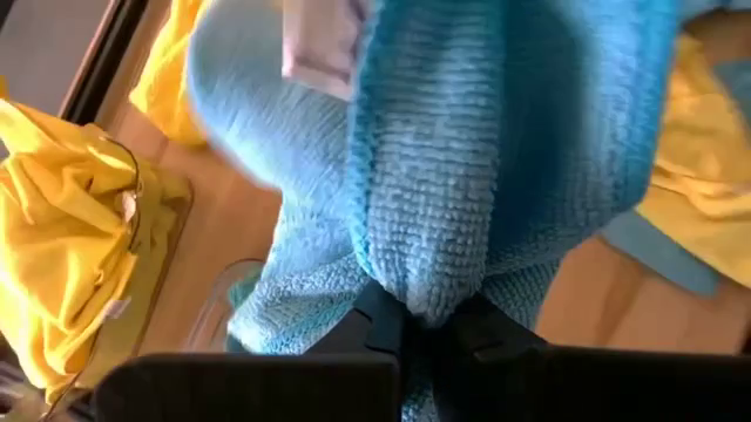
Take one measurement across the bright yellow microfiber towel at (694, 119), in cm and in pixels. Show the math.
Actual size: about 21.3 cm
Opposite edges: (694, 41), (694, 253)
Size in pixels = 253 - 41 = 212 px
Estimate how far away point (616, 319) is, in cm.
37.8
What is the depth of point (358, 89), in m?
0.085
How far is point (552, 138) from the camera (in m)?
0.093
